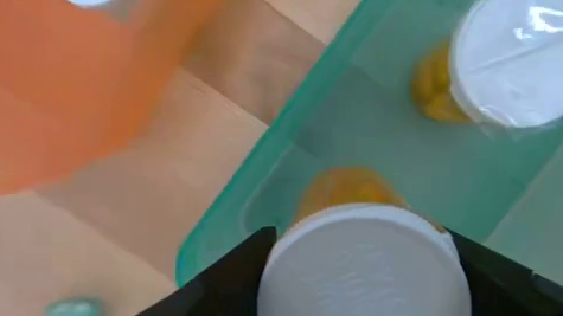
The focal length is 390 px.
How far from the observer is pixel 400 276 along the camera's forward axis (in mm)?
76

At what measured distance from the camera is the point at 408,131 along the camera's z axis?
189 mm

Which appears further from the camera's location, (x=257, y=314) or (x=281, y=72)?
(x=281, y=72)

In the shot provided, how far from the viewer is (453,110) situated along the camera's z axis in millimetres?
158

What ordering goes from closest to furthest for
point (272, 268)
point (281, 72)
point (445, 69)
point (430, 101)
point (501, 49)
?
point (272, 268), point (501, 49), point (445, 69), point (430, 101), point (281, 72)

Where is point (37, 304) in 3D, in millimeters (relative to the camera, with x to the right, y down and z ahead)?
(-126, 77, 207)

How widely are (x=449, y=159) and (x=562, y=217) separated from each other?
6.8cm

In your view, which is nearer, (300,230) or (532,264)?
(300,230)

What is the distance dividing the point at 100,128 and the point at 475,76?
0.171m

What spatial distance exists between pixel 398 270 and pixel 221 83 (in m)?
0.143

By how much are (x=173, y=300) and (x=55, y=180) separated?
167 millimetres

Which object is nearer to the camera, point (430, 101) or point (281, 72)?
point (430, 101)

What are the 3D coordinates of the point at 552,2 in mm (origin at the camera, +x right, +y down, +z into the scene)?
(84, -48, 114)

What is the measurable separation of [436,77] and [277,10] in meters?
0.084

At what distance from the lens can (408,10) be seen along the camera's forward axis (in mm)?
185

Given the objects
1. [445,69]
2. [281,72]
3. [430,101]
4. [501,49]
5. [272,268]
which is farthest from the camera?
[281,72]

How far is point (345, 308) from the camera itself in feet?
0.256

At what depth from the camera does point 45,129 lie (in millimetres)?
201

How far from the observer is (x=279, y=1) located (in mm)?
190

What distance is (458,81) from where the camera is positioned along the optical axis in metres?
0.119

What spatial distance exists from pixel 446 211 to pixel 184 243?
0.135 m

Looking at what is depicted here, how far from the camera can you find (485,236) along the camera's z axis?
0.189 m

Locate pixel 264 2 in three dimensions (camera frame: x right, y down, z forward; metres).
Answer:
(-0.007, -0.074, 0.191)
